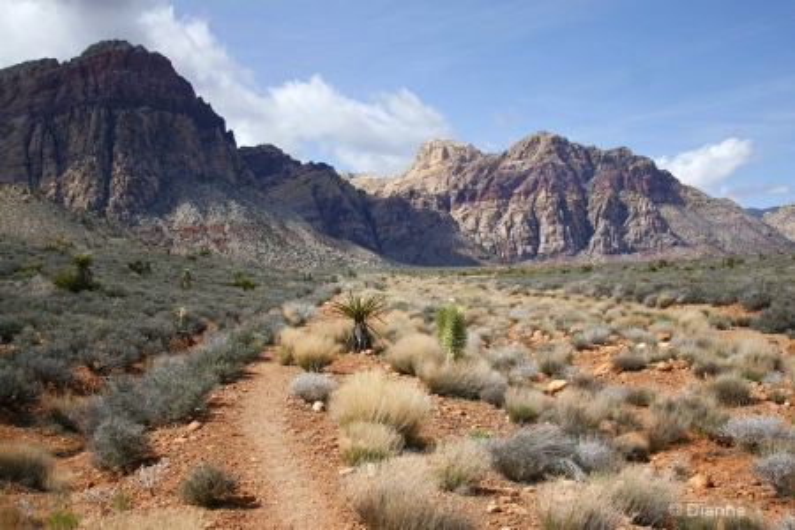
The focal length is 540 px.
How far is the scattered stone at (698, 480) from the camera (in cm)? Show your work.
Edge pixels: (687, 483), (712, 483)
Physical size ≈ 31.1 cm
Size in pixels = 712 − 687 = 25 px
Distance from the camera = focal length × physical size ÷ size in pixels = 540 × 31.1 ÷ 25 = 671.8 cm
